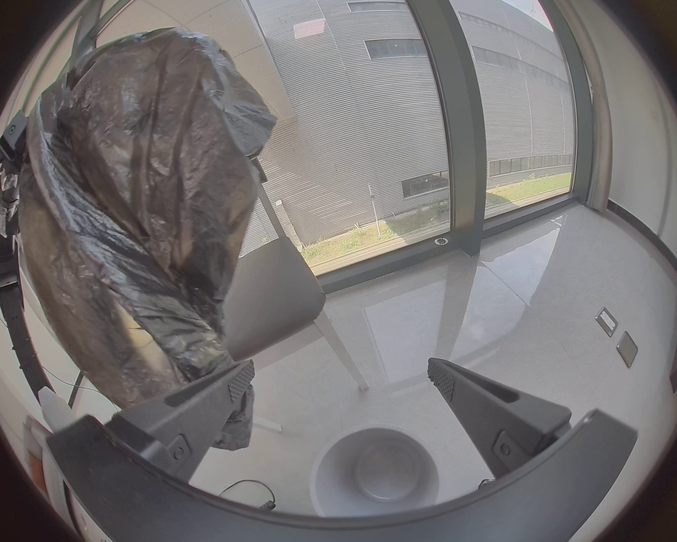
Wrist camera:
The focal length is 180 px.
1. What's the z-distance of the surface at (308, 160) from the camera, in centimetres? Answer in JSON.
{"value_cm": 63.8}
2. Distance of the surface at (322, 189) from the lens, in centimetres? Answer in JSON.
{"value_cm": 70.9}
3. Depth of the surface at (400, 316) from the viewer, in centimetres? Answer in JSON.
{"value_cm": 69.6}
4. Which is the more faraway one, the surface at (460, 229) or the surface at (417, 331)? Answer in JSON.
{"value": "surface at (460, 229)"}
